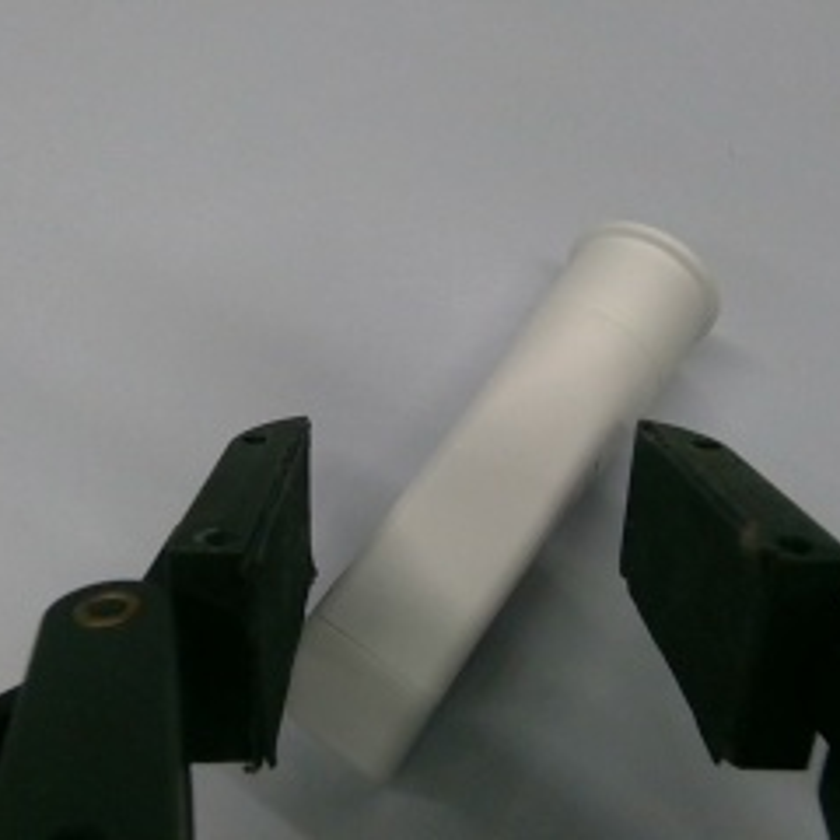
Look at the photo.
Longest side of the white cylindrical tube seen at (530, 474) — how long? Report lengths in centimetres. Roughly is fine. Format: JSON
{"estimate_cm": 9}
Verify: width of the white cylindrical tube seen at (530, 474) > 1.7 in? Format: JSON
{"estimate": false}
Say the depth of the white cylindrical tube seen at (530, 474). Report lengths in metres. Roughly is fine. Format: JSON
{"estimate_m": 0.10}
